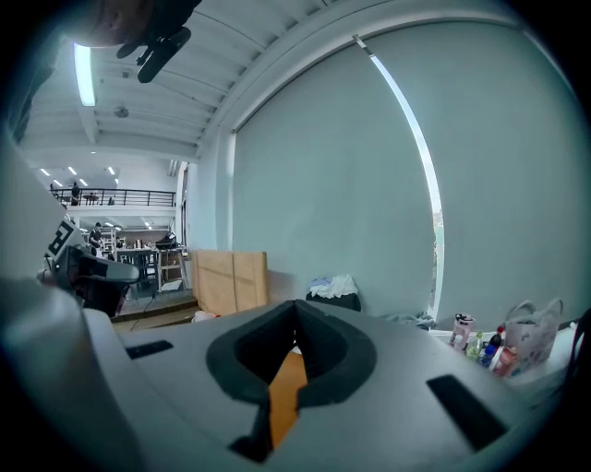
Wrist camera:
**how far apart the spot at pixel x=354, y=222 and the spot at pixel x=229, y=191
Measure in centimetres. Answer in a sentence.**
The spot at pixel x=229, y=191 lies at a distance from the spot at pixel x=354, y=222 of about 143 cm.

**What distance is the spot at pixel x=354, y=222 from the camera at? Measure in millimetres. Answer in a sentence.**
The depth of the spot at pixel x=354, y=222 is 727 mm.

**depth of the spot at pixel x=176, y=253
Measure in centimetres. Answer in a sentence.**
Relative to the camera, the spot at pixel x=176, y=253 sits at a depth of 211 cm.

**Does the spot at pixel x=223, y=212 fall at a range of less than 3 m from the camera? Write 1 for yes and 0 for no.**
1

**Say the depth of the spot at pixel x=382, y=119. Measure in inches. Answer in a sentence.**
In camera coordinates, the spot at pixel x=382, y=119 has a depth of 22 in.

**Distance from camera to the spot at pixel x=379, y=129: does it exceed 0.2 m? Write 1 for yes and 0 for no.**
1

